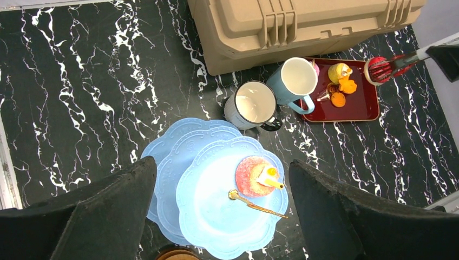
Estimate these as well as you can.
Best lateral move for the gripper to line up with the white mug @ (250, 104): right.
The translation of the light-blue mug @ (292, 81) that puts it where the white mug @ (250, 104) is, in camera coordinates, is 0.086 meters to the left, 0.048 meters down and 0.014 meters back.
